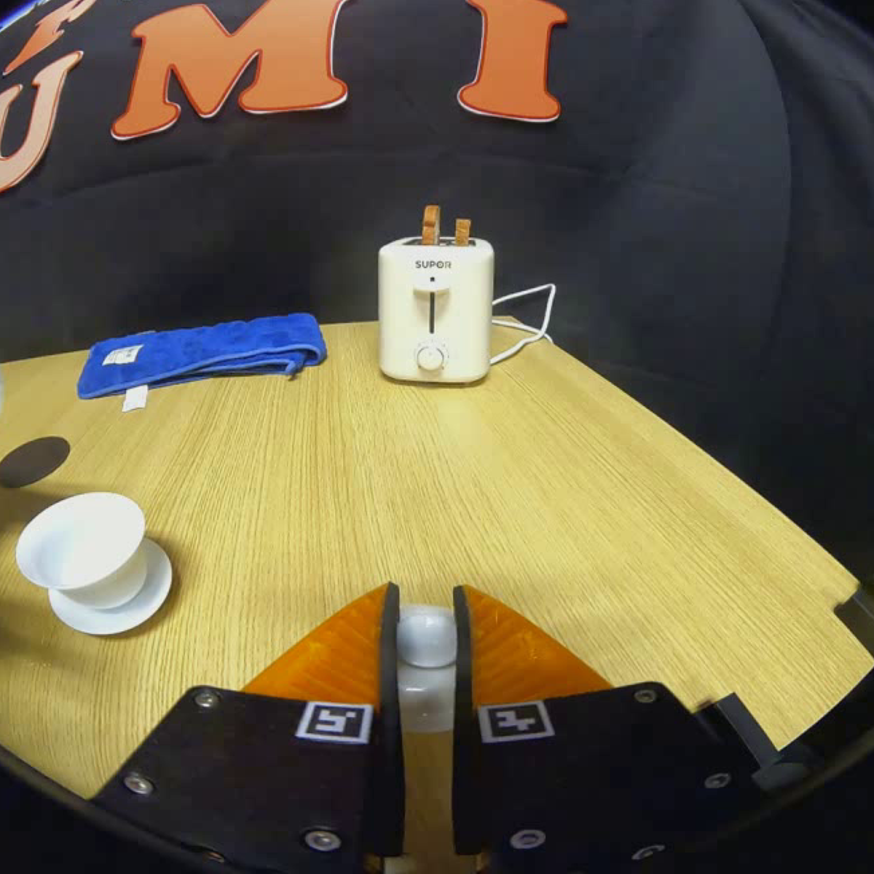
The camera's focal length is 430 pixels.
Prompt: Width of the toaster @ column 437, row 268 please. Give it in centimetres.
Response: 12.8 cm

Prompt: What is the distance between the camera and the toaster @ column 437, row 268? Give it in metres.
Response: 0.440 m

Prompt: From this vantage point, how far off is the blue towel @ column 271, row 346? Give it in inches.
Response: 21.8 in

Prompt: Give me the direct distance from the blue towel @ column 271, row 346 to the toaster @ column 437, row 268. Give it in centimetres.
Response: 25.8 cm

